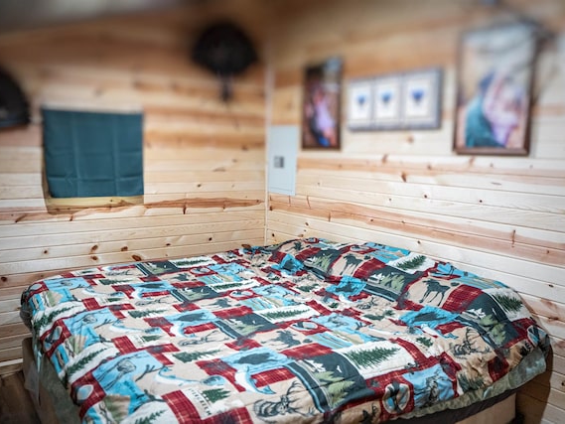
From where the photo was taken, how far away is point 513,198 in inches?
75.4

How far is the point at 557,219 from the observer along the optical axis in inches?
70.8

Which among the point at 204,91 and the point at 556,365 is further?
the point at 204,91

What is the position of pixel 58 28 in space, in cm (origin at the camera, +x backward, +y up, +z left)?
(-158, 61, 74)

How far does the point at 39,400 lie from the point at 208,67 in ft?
5.19

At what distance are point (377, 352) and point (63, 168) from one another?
1.56 meters

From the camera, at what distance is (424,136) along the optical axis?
2081 mm

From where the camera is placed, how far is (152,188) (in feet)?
8.45

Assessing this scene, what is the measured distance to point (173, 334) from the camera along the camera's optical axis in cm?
166

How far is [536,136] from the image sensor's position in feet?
5.78

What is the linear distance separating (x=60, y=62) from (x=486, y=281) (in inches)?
71.6

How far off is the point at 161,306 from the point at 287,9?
52.4 inches

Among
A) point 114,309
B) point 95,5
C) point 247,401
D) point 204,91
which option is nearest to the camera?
point 247,401

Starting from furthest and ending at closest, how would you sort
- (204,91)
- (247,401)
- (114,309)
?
(204,91), (114,309), (247,401)

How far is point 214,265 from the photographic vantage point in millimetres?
2516

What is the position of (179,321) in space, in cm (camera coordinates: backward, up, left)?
(-177, -40, 38)

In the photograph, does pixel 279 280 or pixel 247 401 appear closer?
pixel 247 401

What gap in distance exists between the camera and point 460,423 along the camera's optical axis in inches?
65.4

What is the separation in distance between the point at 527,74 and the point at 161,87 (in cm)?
138

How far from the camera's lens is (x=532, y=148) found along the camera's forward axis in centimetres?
180

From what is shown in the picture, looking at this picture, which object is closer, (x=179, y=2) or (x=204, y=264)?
(x=179, y=2)

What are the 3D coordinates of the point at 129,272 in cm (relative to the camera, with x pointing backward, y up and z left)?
(-234, -29, 74)

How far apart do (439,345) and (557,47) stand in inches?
38.5
